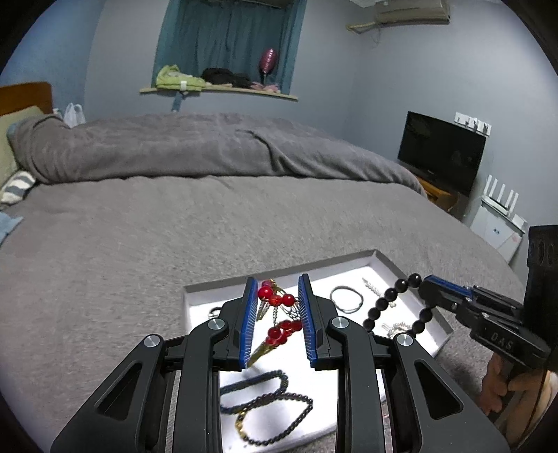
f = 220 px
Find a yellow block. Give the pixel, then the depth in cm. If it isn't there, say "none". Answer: none
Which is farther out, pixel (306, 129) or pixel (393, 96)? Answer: pixel (393, 96)
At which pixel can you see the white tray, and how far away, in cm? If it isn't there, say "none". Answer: (387, 265), 30.0 cm
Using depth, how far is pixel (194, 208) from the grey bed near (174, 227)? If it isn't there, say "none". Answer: Close to 7.9 cm.
